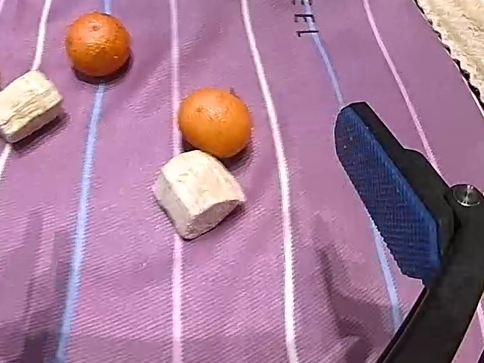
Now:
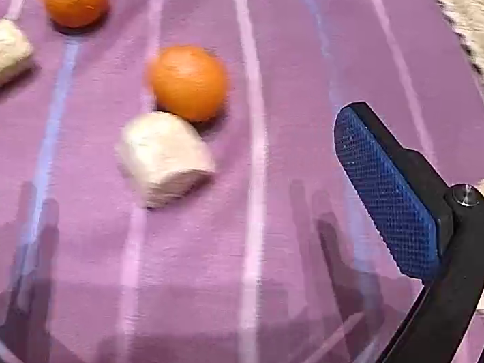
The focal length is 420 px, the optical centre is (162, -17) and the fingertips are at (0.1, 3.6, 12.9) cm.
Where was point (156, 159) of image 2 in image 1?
[193, 193]
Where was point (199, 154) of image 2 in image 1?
[230, 187]
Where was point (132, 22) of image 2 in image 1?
[152, 69]
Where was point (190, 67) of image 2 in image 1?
[216, 107]
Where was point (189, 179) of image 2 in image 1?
[223, 209]
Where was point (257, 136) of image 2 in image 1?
[279, 169]
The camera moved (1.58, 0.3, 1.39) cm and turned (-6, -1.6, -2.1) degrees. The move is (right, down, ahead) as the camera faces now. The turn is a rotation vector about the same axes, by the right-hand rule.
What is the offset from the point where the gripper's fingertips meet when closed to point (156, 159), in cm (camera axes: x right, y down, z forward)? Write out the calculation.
Match in image 1: (193, 193)
Lens distortion: noticeable, but triangulation still works here
Without the rotation = (193, 193) rotated by (6, 1.6, 2.1) degrees = (197, 142)
Shift in x = 197 - 156 = 41 px
Pixels from centre = 197 - 162 = 35 px
Depth = (focal length * move right - pixels from centre * move ahead) / shift = (420 * 1.58 - 35 * 1.39) / 41 = (663.6 - 48.65) / 41 = 614.95 / 41 = 15.0 cm
Right of the camera ~ -0.2 cm
Down from the camera ~ 6.7 cm
Offset = (right, down, depth) - fingertips = (-0.2, 6.7, 15.0) - (0.1, 3.6, 12.9) = (-0.3, 3.1, 2.1) cm
Between the fingers? no
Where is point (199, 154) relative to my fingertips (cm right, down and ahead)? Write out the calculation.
Match in image 1: (230, 187)
Lens distortion: too large to triangulate
Depth by eye ~ 14.7 cm
Right of the camera ~ 1.4 cm
Down from the camera ~ 6.4 cm
Offset = (right, down, depth) - fingertips = (1.4, 6.4, 14.7) - (0.1, 3.6, 12.9) = (1.3, 2.8, 1.8) cm
Between the fingers? no
